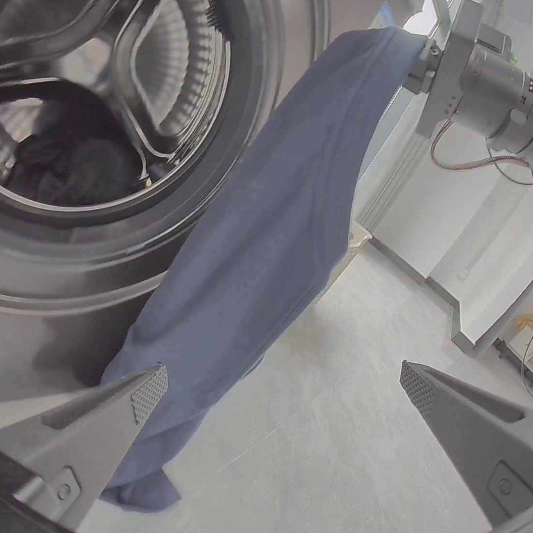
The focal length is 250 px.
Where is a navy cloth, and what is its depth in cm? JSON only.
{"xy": [267, 243], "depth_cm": 16.6}
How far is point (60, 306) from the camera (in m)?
0.22
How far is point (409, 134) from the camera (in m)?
1.61
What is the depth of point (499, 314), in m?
1.25
